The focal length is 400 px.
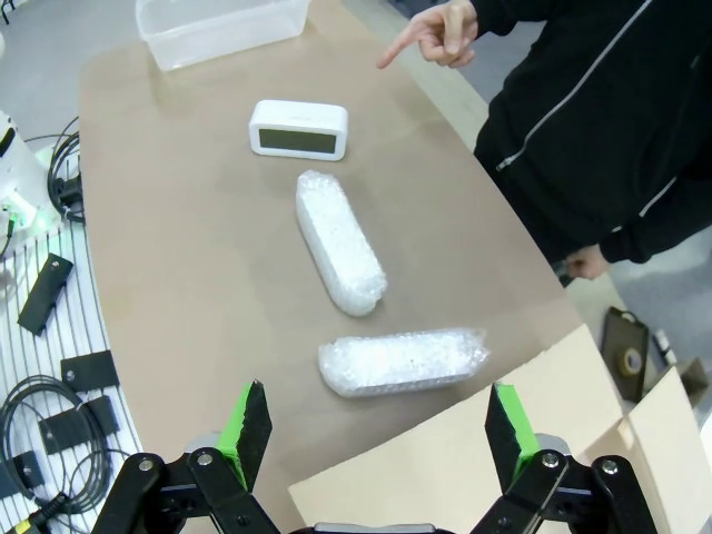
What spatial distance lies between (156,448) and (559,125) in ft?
2.251

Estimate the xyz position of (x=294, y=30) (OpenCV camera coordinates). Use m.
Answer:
(-0.118, -0.468, 0.667)

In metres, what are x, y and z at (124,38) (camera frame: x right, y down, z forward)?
(-1.438, -1.474, 1.903)

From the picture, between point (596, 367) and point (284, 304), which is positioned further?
point (284, 304)

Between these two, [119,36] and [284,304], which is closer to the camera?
[284,304]

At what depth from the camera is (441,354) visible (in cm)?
39.9

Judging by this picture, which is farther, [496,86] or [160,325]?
[496,86]

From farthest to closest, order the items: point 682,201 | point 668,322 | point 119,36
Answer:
point 119,36
point 668,322
point 682,201

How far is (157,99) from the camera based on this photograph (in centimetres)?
59.8

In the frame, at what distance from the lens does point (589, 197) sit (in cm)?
53.6

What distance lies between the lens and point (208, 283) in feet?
1.585

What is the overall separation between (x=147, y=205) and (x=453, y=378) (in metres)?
0.462

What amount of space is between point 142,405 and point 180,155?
1.195 feet

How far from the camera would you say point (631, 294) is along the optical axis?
159.5 centimetres

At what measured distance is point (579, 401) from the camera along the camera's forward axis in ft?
1.171

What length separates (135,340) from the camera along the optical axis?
0.442 meters

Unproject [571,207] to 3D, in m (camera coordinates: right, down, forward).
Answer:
(0.344, -0.110, 0.578)

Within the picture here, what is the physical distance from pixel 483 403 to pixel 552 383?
0.082m

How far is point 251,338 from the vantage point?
0.463m

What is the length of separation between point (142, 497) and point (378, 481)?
0.265 meters

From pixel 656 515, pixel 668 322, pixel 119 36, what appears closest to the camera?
pixel 656 515

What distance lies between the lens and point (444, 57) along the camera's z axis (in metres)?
0.458

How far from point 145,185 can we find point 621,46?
68.8cm
